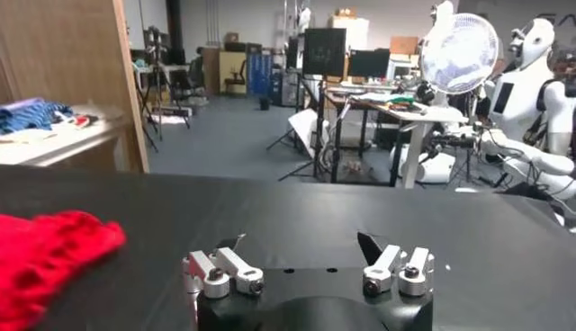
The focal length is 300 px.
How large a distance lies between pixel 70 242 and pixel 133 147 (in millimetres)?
909

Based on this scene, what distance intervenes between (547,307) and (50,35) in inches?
68.83

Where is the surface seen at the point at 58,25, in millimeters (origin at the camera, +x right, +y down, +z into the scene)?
(-971, -609, 1232)

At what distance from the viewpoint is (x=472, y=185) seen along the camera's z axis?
2.660 metres

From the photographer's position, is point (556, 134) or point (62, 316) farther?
point (556, 134)

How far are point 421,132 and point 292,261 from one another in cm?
141.9

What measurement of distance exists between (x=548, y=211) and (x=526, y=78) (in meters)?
1.309

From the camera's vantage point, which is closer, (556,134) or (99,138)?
(99,138)

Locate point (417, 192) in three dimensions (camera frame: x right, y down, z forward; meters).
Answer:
(0.261, 0.044, 0.608)

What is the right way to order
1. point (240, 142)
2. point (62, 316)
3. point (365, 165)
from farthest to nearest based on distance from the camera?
point (240, 142) > point (365, 165) > point (62, 316)

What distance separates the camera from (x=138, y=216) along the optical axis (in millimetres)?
482

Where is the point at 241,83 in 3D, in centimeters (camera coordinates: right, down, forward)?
(-117.8, -212.0, 717.8)

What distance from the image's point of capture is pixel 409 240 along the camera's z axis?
447mm

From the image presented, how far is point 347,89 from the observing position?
273.6cm

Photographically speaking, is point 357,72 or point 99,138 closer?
point 99,138

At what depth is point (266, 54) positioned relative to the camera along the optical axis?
6.945 meters

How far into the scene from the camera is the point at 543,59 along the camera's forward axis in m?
1.483

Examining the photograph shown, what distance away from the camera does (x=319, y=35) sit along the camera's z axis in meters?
2.066

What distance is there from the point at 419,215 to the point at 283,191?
25.3 cm

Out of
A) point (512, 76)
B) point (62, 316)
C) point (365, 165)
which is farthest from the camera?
point (365, 165)

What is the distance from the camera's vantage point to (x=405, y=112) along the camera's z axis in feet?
4.951

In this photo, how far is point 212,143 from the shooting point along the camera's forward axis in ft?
12.007

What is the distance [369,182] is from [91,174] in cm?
228.7
